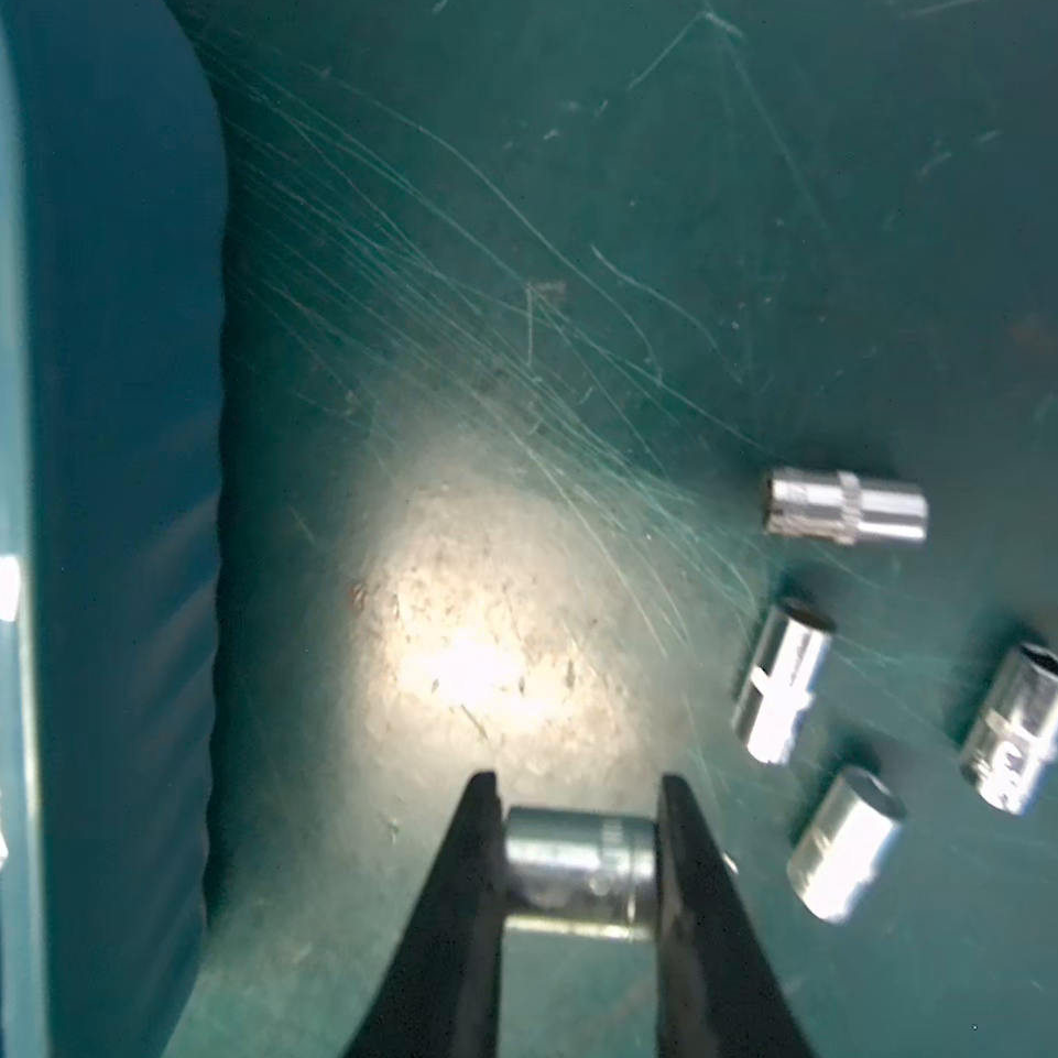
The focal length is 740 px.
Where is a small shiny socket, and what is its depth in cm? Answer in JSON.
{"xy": [858, 820], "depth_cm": 13.8}
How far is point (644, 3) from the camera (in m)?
0.126
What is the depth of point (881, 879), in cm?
15.1
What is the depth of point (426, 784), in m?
0.157
